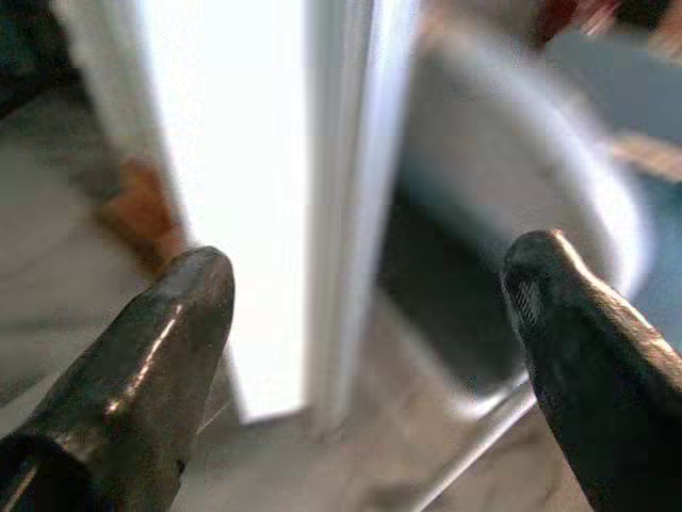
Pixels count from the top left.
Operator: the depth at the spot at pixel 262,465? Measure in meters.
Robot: approx. 0.81 m
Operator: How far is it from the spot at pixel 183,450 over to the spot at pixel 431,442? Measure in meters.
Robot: approx. 0.85 m
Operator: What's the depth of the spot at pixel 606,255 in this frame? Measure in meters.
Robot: approx. 0.28 m
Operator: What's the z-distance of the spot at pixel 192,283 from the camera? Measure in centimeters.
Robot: approx. 8 cm
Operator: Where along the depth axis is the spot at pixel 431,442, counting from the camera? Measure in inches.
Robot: approx. 33 in
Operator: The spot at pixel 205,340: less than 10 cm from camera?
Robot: yes
